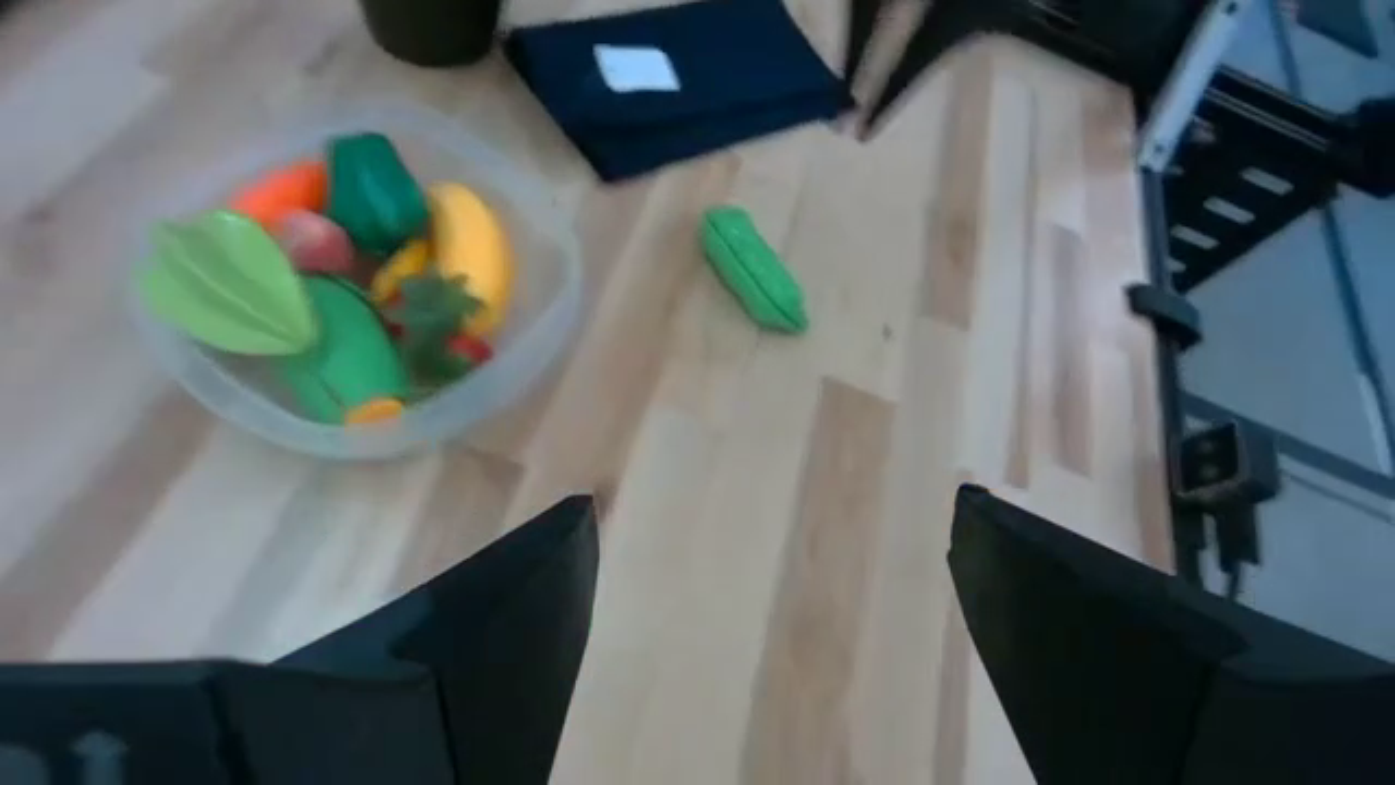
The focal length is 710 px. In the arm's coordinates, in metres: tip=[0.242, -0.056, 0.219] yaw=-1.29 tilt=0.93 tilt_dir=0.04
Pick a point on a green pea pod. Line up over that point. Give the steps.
Green pea pod: pixel (748, 264)
Going straight down, the gripper lands at: (567, 711)
Gap right in the image ≈ 0.074 m
Gap up in the image ≈ 0.233 m
Image right, in the arm's axes = (cos(yaw), sin(yaw)) = (cos(-1.29), sin(-1.29)) = (0.277, -0.961)
Image up, in the arm's axes = (-sin(yaw), cos(yaw)) = (0.961, 0.277)
Move = gap right × image right + gap up × image up = 0.074 × (0.277, -0.961) + 0.233 × (0.961, 0.277) = (0.244, -0.007) m
New position = tip + move = (0.242, -0.056) + (0.244, -0.007) = (0.486, -0.063) m
Length of the move = √(0.244² + (-0.007)²) = 0.244 m
Lined up already (within 0.02 m)? 0.244 ≥ 0.02, so no
